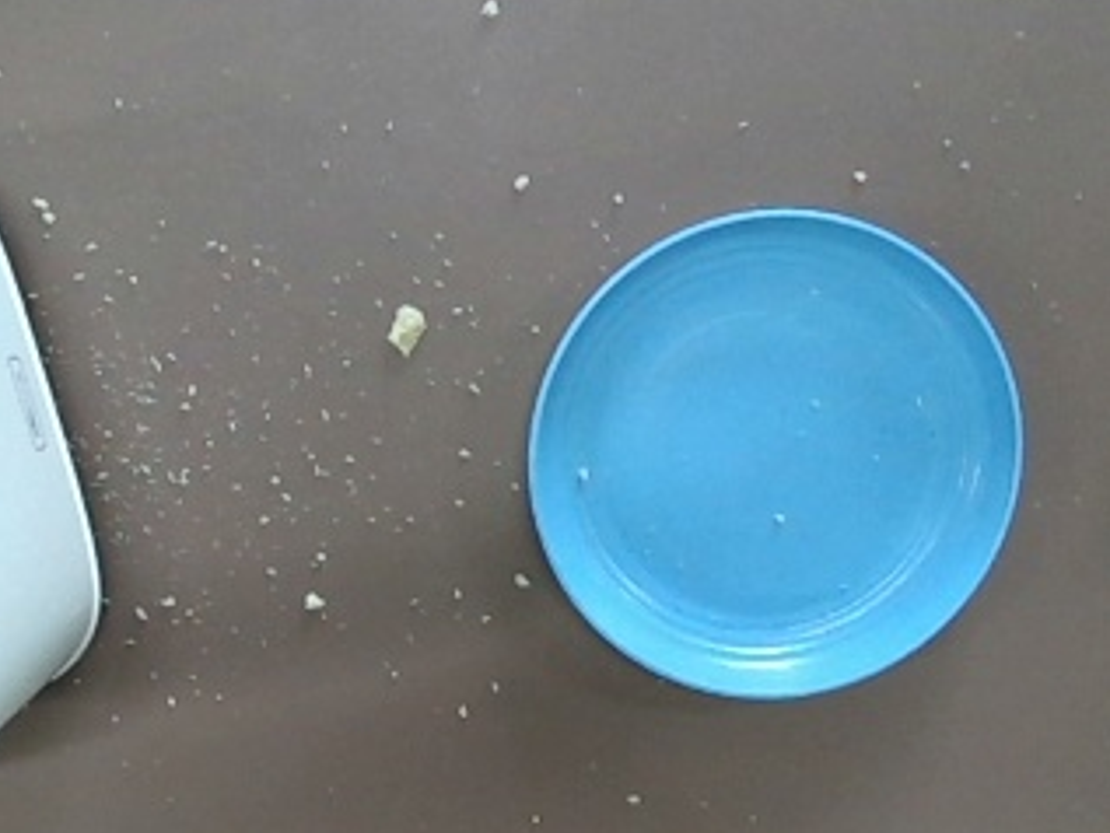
**answer left or right: which way must the blue plate at (775, 425) move to be horizontally centred in the image?**
Left

**So the gripper opens to 30 cm. Is the blue plate at (775, 425) narrow enough for it?**
Yes

